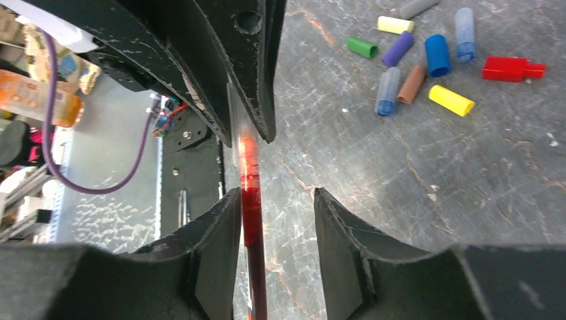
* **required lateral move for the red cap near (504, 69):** right
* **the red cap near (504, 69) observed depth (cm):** 19.9
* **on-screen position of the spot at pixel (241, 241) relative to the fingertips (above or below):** below
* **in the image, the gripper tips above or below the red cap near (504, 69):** below
